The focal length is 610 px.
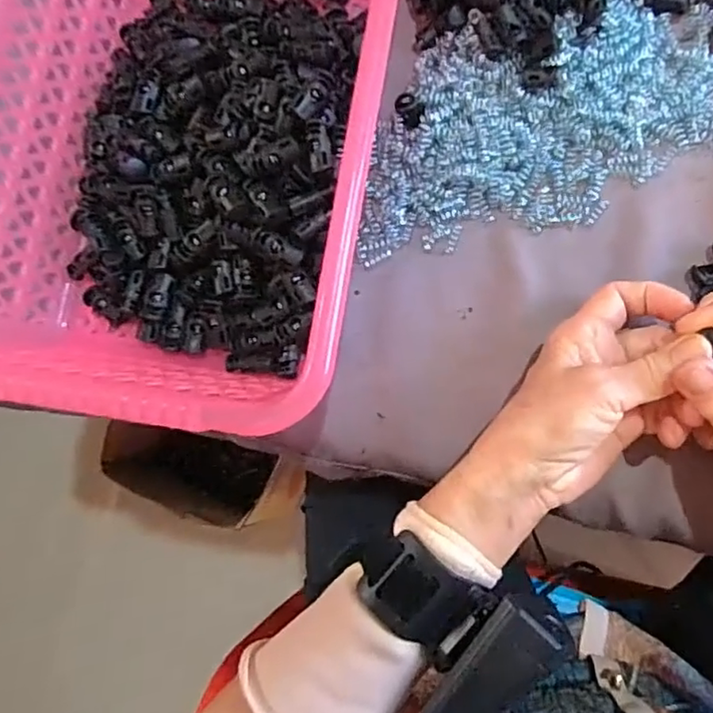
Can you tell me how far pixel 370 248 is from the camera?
35.0 centimetres

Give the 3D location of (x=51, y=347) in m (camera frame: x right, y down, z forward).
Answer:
(-0.164, -0.005, 0.373)

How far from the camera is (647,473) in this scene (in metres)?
0.293

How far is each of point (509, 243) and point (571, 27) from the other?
0.395 feet

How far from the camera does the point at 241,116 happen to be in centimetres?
33.2

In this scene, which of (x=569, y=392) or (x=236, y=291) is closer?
(x=569, y=392)

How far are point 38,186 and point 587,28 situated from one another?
0.318 meters

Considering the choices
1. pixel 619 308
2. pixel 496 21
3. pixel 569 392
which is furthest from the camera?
pixel 496 21

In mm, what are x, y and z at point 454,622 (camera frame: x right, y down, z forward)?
(45, 116, 262)

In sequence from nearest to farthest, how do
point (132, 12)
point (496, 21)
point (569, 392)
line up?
point (569, 392), point (496, 21), point (132, 12)

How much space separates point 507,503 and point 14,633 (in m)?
1.153

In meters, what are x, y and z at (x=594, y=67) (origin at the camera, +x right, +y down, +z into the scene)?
(0.133, -0.159, 0.318)

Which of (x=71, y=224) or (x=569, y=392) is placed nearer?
(x=569, y=392)

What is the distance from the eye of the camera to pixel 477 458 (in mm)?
267

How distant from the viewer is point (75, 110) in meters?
0.394

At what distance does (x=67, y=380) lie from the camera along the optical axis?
30.8 centimetres

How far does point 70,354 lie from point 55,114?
0.465 ft

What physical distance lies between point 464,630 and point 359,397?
0.132m

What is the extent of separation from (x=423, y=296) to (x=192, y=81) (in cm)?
17.1

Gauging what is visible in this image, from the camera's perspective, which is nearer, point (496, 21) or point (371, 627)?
point (371, 627)

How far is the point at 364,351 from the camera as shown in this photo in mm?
340

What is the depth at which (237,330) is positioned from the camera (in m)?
0.351

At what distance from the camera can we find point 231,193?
32.4 cm
